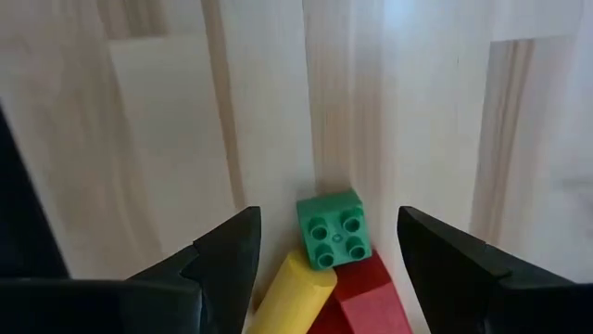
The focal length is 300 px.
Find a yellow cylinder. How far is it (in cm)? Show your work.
Position in the image: (292, 292)
Opposite edges: (268, 288), (316, 316)
Span in the image = sqrt((316 - 268)^2 + (316 - 288)^2) = 56 px
Physical span ≈ 3.0 cm
Distance = focal length * physical span / span in the image = 300 * 3.0 / 56 = 16.1 cm
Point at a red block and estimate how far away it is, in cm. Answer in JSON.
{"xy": [371, 297], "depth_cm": 15.4}
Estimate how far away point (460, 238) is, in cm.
7.7
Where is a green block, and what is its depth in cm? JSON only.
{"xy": [332, 227], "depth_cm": 14.8}
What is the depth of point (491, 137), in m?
0.16
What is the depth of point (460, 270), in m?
0.07
